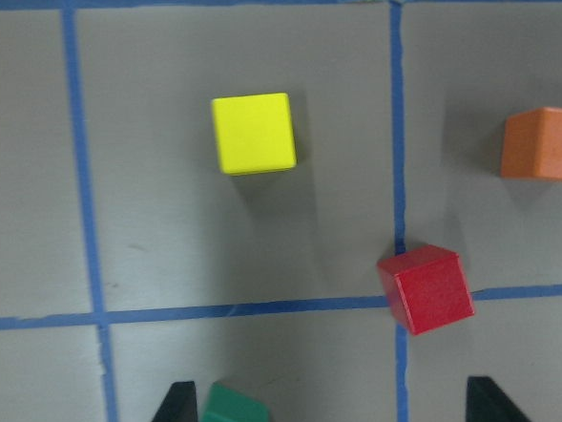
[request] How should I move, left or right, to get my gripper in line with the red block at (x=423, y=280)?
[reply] right
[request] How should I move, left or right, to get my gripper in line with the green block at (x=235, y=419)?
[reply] left
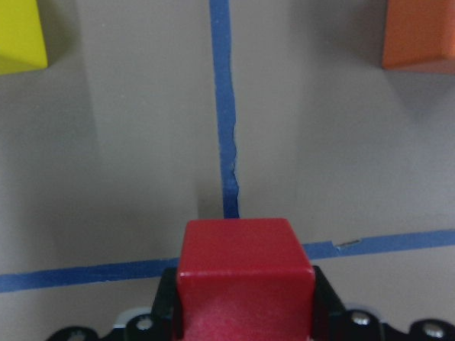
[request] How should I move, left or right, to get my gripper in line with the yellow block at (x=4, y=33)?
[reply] left
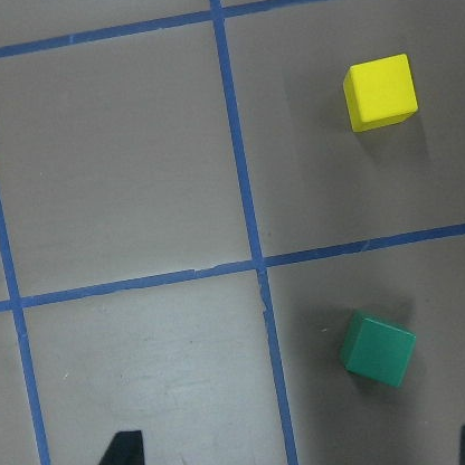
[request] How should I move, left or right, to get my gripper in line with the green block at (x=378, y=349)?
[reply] right
